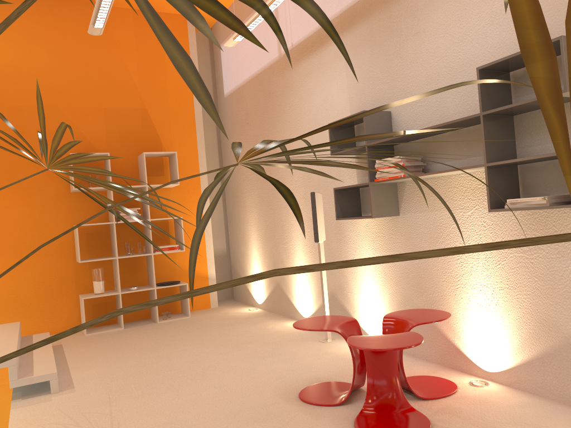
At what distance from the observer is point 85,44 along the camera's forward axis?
5.88 meters

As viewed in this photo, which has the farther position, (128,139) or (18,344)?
(128,139)

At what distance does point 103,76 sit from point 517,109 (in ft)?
16.1

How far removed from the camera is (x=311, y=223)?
4871mm

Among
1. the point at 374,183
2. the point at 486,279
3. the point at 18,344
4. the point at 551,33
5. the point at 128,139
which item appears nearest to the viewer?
the point at 551,33

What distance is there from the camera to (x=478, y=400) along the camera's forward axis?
2.78 metres

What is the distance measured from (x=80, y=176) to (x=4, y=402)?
493 centimetres

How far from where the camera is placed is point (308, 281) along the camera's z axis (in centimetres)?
501

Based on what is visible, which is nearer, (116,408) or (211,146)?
(116,408)

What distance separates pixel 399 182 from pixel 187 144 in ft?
11.5

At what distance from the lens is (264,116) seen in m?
5.66

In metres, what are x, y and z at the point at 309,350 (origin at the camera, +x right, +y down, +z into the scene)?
(0.20, 1.13, 4.08)

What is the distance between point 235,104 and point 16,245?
10.0ft

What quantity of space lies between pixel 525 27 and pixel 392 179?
293cm

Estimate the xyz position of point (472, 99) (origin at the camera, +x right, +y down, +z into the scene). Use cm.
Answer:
(115, -70, 303)

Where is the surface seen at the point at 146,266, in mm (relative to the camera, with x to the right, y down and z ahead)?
(-1695, 638, 6051)

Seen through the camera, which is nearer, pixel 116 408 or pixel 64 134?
pixel 116 408

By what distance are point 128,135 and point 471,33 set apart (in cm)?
433

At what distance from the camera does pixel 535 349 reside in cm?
278

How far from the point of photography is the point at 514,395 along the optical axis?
281 centimetres

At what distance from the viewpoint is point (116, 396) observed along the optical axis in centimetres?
336

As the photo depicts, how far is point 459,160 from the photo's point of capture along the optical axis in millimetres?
3159

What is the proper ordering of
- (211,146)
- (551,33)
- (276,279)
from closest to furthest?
(551,33) → (276,279) → (211,146)
